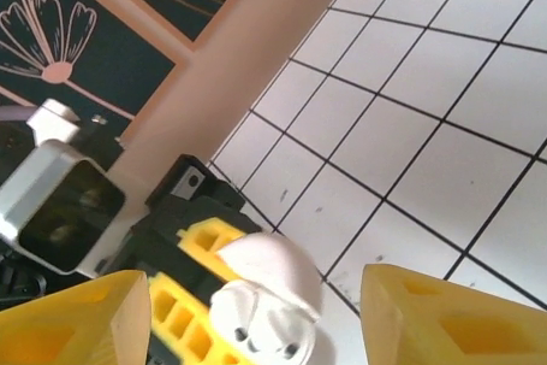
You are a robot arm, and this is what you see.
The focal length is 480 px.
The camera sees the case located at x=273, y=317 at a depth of 15.4 centimetres.
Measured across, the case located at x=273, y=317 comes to 3.9 centimetres.
